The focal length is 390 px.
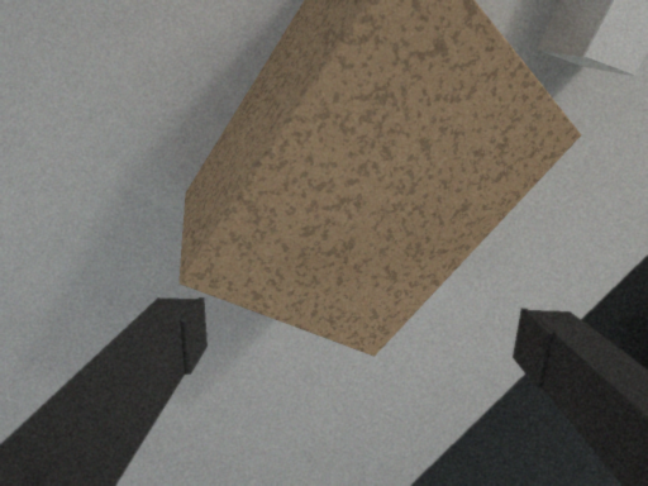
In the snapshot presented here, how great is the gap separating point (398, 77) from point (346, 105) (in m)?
0.02

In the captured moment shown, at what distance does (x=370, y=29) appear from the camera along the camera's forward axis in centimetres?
12.2

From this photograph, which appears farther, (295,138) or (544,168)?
(544,168)

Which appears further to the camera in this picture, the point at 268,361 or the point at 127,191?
the point at 268,361

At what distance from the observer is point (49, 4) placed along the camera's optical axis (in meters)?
0.17

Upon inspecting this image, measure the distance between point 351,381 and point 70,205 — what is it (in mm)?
262

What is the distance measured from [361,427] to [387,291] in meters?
0.27

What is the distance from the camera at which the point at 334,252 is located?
0.537ft

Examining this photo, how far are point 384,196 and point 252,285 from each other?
0.213 ft

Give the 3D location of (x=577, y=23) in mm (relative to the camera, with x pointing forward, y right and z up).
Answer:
(210, 137, 119)

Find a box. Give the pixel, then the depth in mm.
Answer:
(367, 166), 147 mm

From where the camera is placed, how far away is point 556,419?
209.8cm

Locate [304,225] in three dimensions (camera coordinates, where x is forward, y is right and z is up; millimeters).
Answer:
(153, -8, 7)

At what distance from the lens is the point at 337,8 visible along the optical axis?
0.14 m

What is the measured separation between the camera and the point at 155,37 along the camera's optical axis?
0.596 ft

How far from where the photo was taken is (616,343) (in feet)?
6.04

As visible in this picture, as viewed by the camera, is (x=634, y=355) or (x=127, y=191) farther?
(x=634, y=355)

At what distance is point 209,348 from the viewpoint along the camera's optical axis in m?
0.29
